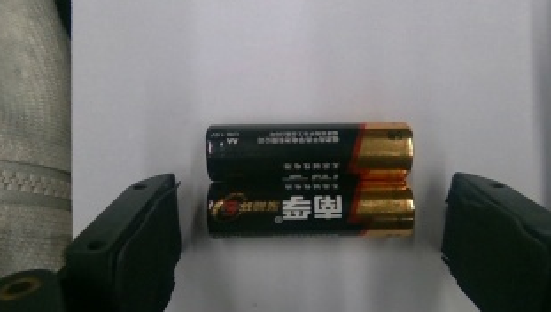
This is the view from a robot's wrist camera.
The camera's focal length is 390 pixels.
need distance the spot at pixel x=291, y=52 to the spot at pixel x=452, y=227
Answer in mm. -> They're about 60 mm apart.
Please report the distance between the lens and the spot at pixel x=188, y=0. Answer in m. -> I'd estimate 0.106 m.
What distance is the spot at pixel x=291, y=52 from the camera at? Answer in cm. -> The depth is 10.5 cm.
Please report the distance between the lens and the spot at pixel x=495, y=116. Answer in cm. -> Somewhere near 10.4 cm.
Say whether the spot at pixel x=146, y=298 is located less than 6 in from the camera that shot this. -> Yes.
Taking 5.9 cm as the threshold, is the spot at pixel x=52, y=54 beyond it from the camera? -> Yes.
